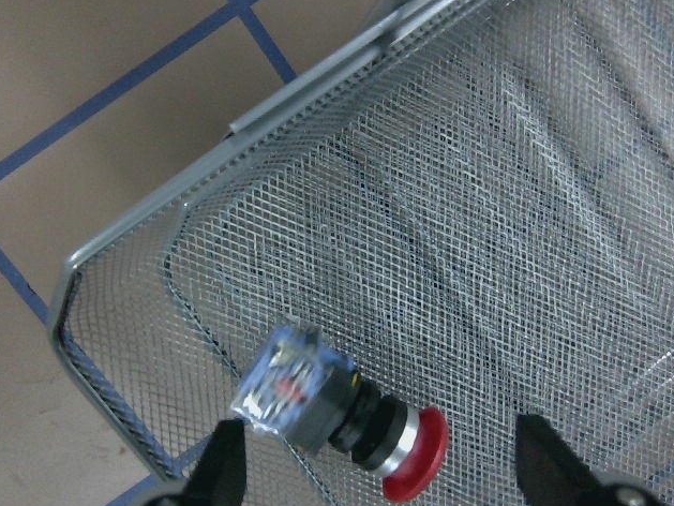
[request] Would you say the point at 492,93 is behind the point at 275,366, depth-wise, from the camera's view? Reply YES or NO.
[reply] YES
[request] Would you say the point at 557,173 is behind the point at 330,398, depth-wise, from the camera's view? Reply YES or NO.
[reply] YES
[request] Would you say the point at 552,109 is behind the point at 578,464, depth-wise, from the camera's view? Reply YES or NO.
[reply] YES
